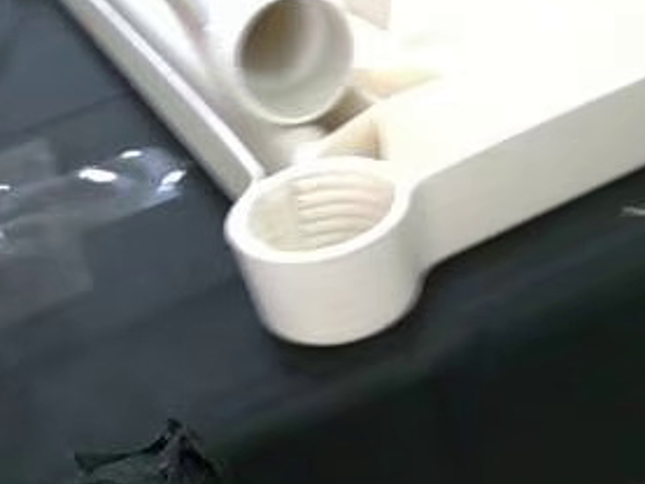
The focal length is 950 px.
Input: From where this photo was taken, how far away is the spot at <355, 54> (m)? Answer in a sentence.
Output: In this image, the depth of the spot at <355, 54> is roughly 0.381 metres.
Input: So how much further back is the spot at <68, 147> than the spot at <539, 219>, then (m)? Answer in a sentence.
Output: The distance from the camera to the spot at <68, 147> minus the distance to the spot at <539, 219> comes out to 0.148 metres.
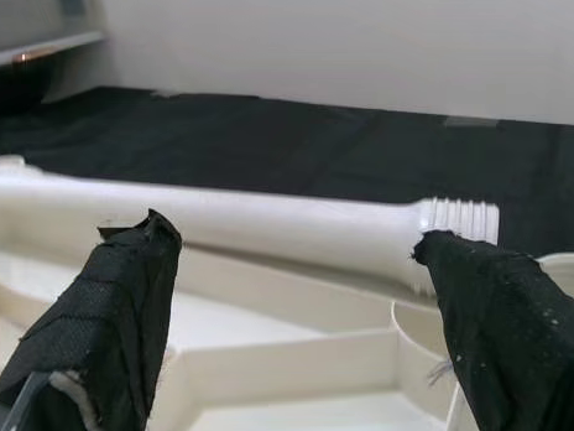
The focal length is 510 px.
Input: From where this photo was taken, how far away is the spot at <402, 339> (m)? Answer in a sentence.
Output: In this image, the depth of the spot at <402, 339> is roughly 0.252 metres.
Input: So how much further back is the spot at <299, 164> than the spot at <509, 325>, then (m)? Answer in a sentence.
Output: The distance from the camera to the spot at <299, 164> minus the distance to the spot at <509, 325> comes out to 0.459 metres.
